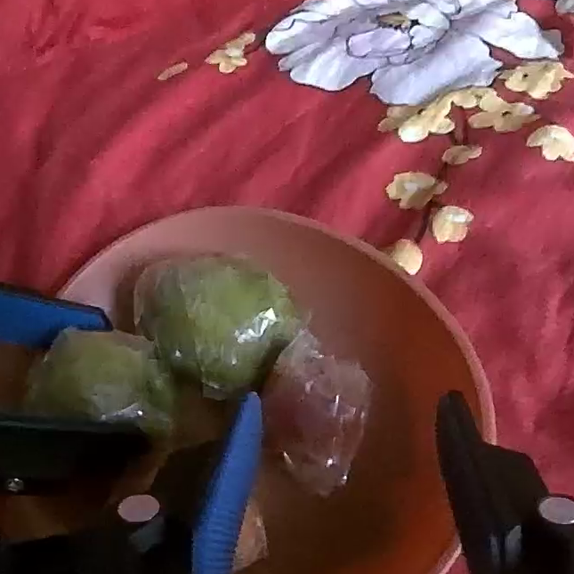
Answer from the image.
In the camera image, which way does the gripper travel when it goes straight from the wrapped green fruit at column 221, row 326 over to the wrapped reddish fruit at column 317, row 423: right or left? Right.
Suppose the wrapped reddish fruit at column 317, row 423 and the wrapped green fruit at column 221, row 326 swapped positions. From the camera's view, which side of the wrapped green fruit at column 221, row 326 would the wrapped reddish fruit at column 317, row 423 sit on, right or left? Left.
